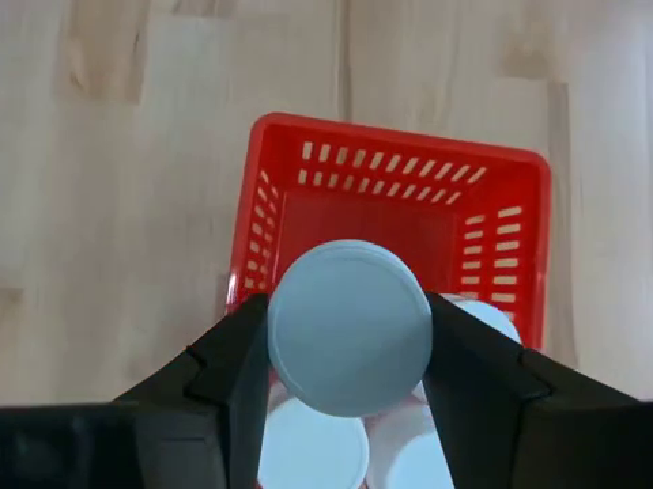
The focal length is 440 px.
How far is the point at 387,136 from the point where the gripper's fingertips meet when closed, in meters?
0.078

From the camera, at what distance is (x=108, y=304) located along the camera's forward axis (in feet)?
0.660

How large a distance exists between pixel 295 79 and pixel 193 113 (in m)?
0.054

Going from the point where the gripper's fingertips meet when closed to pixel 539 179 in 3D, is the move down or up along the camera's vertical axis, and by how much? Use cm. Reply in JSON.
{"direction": "up", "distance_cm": 4.2}

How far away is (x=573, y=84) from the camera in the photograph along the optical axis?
0.238 metres

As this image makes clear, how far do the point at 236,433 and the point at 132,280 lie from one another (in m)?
0.156

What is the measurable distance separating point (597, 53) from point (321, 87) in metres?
0.152

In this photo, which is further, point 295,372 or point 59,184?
point 59,184

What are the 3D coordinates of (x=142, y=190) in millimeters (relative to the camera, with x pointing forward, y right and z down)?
(208, -88, -26)

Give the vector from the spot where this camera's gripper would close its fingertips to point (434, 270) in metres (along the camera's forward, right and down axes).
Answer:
(0.107, 0.045, -0.005)

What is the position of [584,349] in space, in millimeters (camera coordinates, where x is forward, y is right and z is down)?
(225, 129, 53)

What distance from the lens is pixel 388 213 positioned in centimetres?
21.6

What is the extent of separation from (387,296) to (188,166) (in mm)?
152

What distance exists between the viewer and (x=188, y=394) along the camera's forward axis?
0.060m

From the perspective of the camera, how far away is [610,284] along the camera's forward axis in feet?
0.750

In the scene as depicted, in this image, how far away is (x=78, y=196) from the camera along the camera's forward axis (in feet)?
0.672

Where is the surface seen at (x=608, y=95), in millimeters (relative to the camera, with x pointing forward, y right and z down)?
(239, 150, -80)

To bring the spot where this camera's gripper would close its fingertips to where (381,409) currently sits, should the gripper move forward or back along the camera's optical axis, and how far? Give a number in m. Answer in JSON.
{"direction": "back", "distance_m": 0.019}

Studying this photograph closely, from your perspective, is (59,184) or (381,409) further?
(59,184)

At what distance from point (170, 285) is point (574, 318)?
0.199 m

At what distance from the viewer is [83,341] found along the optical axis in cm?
19.8

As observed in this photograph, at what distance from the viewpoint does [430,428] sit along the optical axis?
0.449ft

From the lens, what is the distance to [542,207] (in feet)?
0.539

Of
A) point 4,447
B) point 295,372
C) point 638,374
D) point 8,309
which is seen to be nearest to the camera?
point 4,447

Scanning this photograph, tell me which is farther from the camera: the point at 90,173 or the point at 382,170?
the point at 90,173

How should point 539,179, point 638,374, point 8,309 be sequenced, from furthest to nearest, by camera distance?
point 638,374, point 8,309, point 539,179
